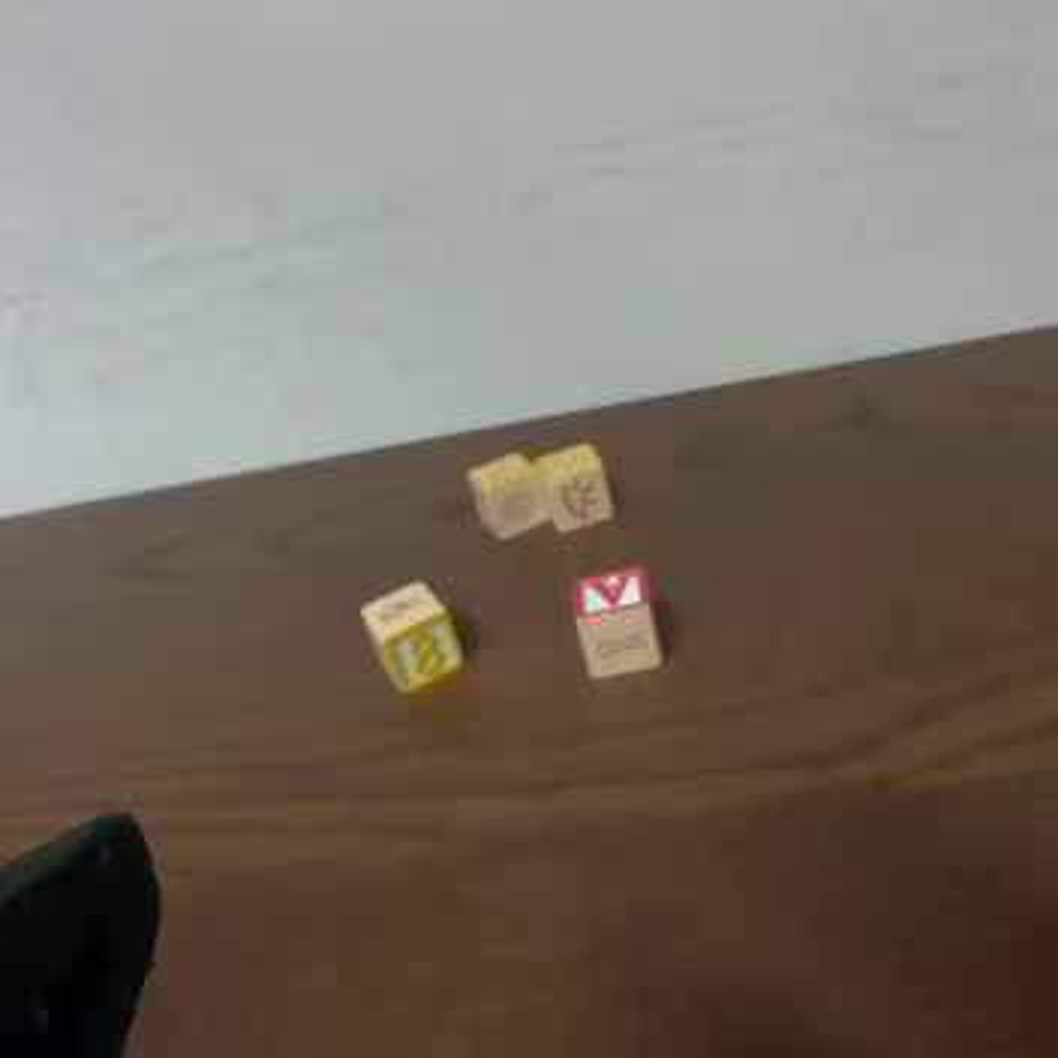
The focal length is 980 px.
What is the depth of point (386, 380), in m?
0.605
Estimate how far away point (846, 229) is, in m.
0.550
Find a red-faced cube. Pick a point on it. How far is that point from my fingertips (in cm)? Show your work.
Where the fingertips would meet: at (614, 895), depth ≈ 9.5 cm
Red-faced cube: at (614, 620), depth ≈ 37.3 cm
Ahead = object depth − fingertip depth = 37.3 − 9.5 = 27.8 cm
Right of the fingertips ≈ 0.0 cm
Down from the fingertips ≈ -0.3 cm
Straight-line distance = √(ahead² + right² + down²) = √(27.8² + 0.0² + (-0.3)²) = 27.8 cm
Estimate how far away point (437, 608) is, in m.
0.398
